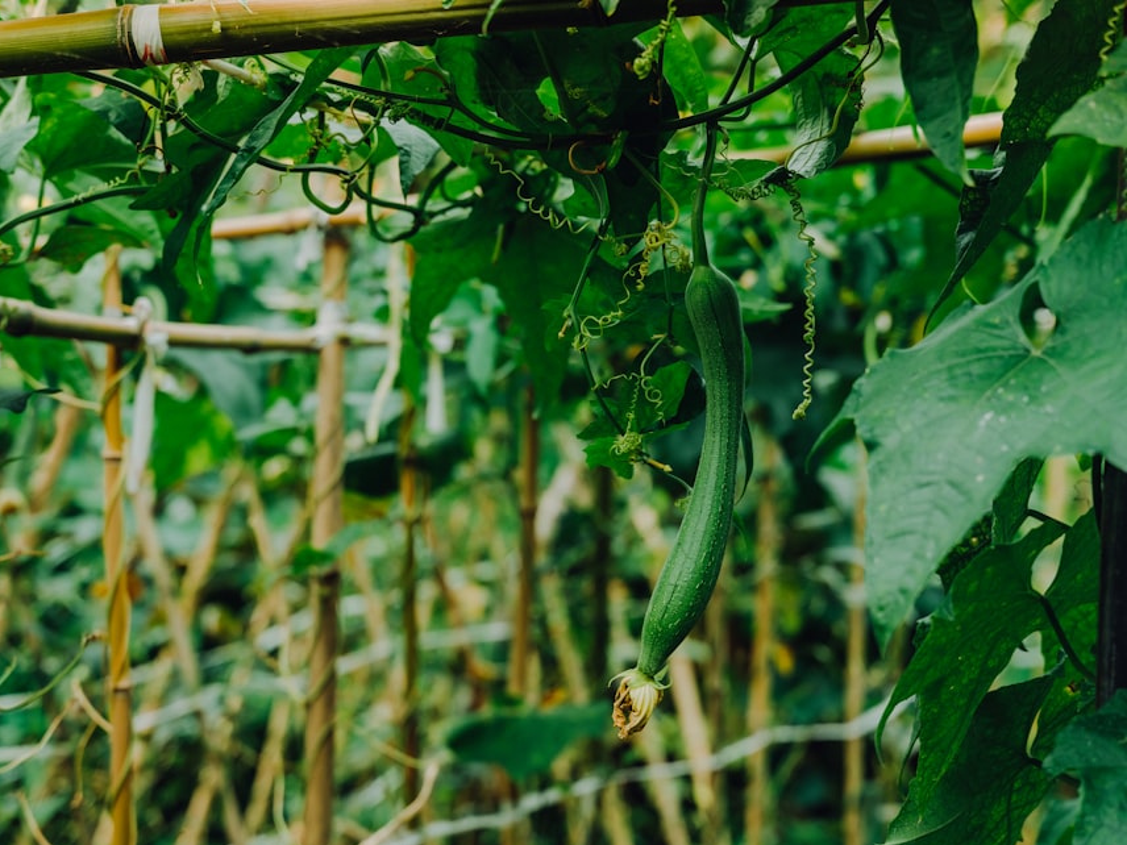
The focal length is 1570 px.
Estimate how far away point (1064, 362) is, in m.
0.79
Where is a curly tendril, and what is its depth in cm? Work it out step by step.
Position in the image: (806, 294)
Edge pixels: (790, 180), (806, 415)
Size in pixels = sqrt((806 - 790)^2 + (415 - 180)^2) = 236 px
True size ≈ 14.7 cm
Depth = focal length * true size / size in pixels = 1570 * 14.7 / 236 = 97.8 cm
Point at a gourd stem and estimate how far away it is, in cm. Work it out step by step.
Position in the image: (703, 199)
Edge pixels: (697, 263), (711, 124)
Size in pixels = sqrt((711 - 697)^2 + (263 - 124)^2) = 140 px
True size ≈ 8.4 cm
Depth = focal length * true size / size in pixels = 1570 * 8.4 / 140 = 94.2 cm
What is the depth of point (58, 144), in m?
1.19
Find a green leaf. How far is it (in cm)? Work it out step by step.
Position in the image: (968, 648)
Edge pixels: (915, 793), (1047, 524)
Size in pixels = sqrt((1047 - 915)^2 + (793 - 524)^2) = 300 px
True size ≈ 17.6 cm
Depth = focal length * true size / size in pixels = 1570 * 17.6 / 300 = 92.1 cm
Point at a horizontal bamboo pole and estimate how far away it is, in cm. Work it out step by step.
Position in the image: (898, 141)
Edge pixels: (743, 157), (1001, 128)
Size in pixels = sqrt((1001 - 743)^2 + (157 - 128)^2) = 260 px
True size ≈ 21.6 cm
Depth = focal length * true size / size in pixels = 1570 * 21.6 / 260 = 130.4 cm
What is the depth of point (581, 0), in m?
0.85
